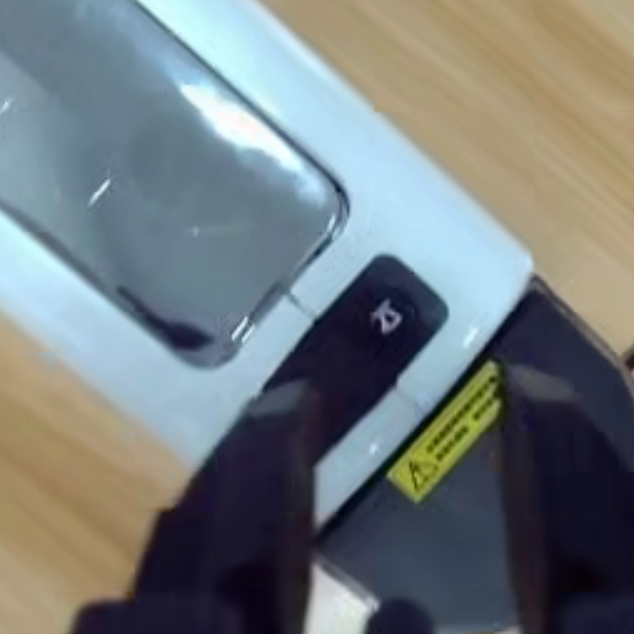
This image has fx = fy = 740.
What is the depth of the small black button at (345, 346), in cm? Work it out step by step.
Physical span ≈ 2.0 cm
Edge pixels: (319, 323), (390, 386)
Span in pixels = √((390 - 319)² + (386 - 323)²) = 95 px
Distance = focal length · physical span / span in pixels = 740 · 2.0 / 95 = 15.6 cm
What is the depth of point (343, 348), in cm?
15.6
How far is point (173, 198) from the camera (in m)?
0.15
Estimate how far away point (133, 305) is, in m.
0.16
